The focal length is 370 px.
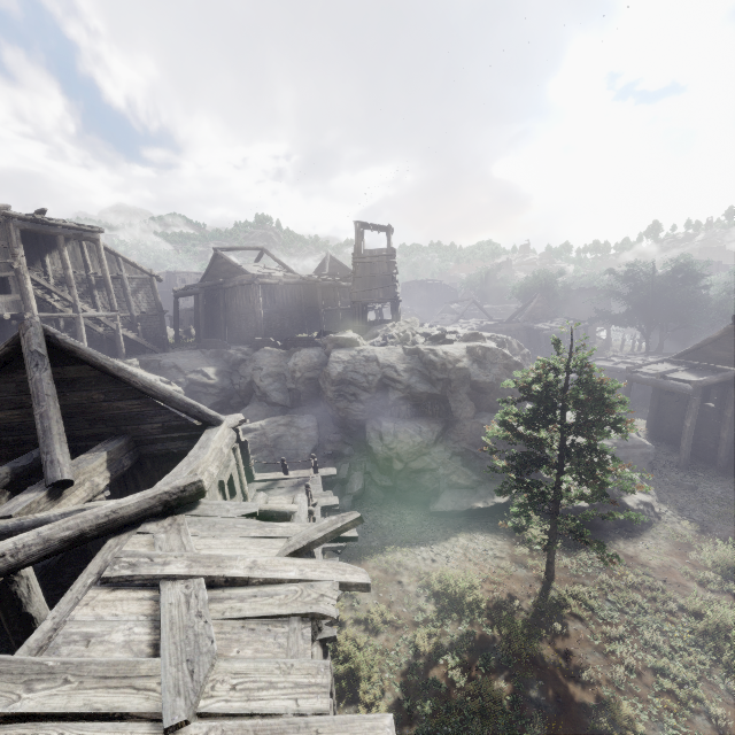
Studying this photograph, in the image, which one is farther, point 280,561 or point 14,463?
point 14,463

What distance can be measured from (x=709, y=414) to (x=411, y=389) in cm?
1650

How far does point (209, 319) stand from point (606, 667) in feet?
114

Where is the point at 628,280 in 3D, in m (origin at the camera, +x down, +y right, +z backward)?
(-10.09, 30.41, -42.78)

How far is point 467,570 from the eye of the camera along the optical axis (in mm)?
11914

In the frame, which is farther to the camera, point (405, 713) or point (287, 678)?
point (405, 713)

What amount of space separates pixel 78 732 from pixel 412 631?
9.35 metres

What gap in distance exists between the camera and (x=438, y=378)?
18391 mm

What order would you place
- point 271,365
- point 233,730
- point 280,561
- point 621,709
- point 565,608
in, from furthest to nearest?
point 271,365 → point 565,608 → point 621,709 → point 280,561 → point 233,730

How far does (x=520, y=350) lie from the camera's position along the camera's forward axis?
26.4 metres

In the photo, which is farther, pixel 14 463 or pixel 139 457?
pixel 139 457

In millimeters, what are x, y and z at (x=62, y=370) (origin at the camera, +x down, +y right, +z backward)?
(76, -8109, -9773)

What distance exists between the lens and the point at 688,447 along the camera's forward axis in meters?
19.0

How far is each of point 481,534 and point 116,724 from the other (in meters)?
13.6

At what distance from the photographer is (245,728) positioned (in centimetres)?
310

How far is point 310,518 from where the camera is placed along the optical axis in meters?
10.1

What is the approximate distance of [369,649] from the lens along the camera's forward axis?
9766 millimetres

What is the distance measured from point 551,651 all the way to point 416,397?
11113mm

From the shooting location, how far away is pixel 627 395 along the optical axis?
76.0ft

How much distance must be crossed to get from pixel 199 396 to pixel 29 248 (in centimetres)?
1332

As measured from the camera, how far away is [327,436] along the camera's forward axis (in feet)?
65.5

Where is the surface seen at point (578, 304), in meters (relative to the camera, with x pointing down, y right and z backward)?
(-9.73, 32.78, -57.16)

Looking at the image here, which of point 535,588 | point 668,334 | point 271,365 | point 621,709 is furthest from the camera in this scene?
point 668,334
